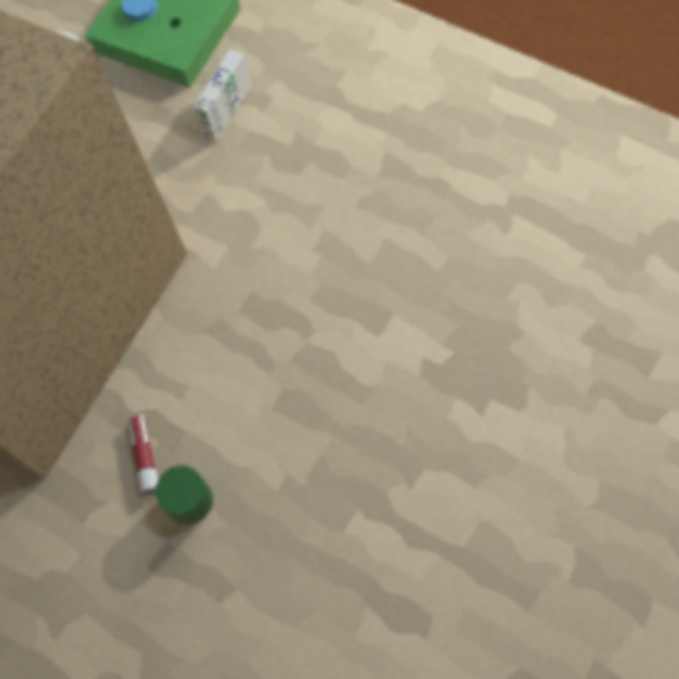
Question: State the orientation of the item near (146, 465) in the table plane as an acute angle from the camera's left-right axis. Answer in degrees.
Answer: 74

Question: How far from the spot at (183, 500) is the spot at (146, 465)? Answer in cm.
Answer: 4.1

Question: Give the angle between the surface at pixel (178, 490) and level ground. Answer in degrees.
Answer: 0

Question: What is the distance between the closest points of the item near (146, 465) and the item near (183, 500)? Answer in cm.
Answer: 0.5

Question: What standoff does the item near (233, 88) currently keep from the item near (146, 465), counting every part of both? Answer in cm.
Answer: 19.4

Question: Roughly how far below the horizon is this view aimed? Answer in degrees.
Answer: 67

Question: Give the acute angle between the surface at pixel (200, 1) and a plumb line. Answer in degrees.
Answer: 90

